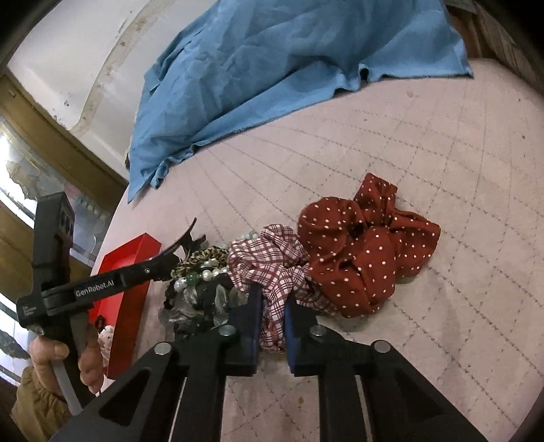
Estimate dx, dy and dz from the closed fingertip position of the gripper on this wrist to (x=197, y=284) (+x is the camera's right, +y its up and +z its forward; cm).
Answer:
(-6.0, -0.5, 3.2)

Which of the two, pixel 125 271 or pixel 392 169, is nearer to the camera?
pixel 125 271

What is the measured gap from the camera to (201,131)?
0.447 meters

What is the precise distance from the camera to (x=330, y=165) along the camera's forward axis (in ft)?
0.653

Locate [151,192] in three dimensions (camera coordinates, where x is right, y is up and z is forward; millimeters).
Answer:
(-329, 116, 512)

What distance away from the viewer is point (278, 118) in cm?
32.2

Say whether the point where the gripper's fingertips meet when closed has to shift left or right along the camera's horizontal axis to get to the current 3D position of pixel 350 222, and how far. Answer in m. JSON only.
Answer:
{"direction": "right", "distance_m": 0.047}

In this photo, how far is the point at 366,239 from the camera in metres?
0.105

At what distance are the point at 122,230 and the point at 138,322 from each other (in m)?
0.414

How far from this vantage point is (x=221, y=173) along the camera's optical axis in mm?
321

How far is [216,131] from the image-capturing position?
0.425 m

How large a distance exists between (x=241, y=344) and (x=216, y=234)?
0.183 meters

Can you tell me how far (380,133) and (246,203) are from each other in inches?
6.79

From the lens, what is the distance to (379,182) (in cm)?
13.0

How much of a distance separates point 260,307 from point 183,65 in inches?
24.18

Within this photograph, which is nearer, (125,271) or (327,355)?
(327,355)

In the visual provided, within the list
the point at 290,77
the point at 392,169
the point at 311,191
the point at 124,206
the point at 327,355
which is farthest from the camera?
the point at 124,206

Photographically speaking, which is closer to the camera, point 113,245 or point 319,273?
point 319,273

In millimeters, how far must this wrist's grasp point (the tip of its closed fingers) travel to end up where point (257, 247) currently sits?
29

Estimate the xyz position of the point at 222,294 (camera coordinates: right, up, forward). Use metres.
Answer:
(-0.034, -0.044, 0.145)

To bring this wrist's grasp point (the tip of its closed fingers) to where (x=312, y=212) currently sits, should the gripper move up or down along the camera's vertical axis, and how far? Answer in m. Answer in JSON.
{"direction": "up", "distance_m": 0.049}

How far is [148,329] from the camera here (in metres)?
0.222

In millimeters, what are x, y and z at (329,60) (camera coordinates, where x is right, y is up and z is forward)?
(111, 316, 271)

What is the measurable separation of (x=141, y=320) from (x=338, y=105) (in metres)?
0.422

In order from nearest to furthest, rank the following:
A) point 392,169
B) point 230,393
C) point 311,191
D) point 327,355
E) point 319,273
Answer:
point 327,355 < point 319,273 < point 230,393 < point 392,169 < point 311,191

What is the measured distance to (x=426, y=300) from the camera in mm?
96

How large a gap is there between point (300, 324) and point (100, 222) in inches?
52.00
